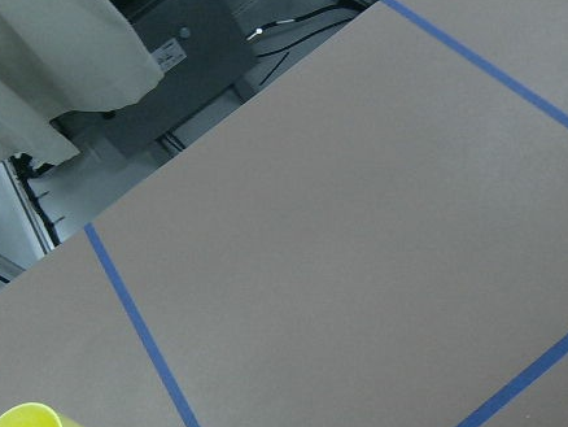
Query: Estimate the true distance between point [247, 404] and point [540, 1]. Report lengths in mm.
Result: 468
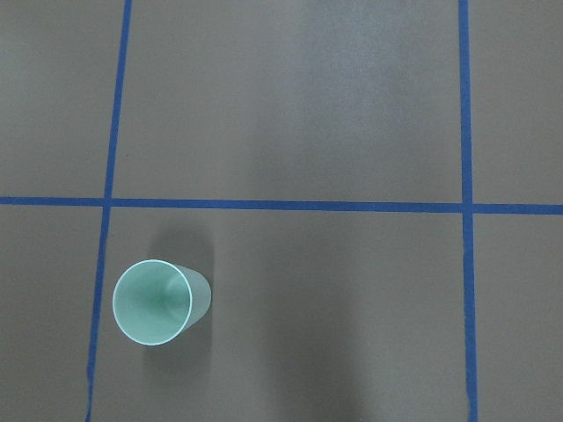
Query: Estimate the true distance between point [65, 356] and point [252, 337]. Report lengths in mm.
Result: 223
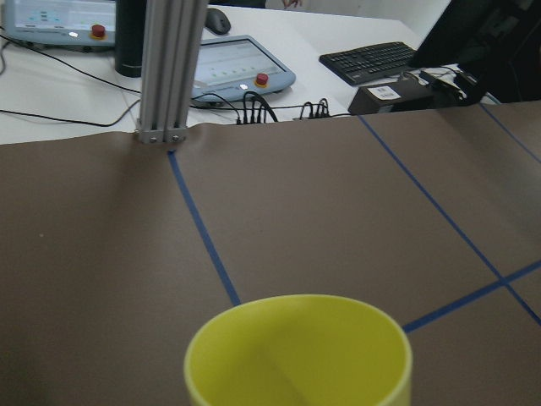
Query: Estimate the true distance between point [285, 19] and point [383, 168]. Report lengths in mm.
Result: 796
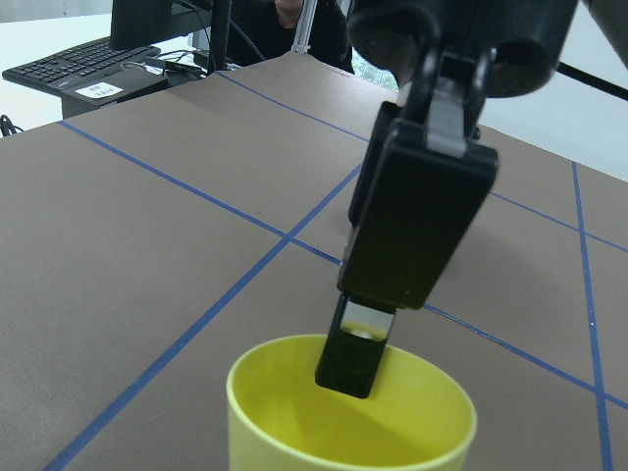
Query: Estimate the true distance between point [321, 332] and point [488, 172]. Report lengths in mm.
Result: 382
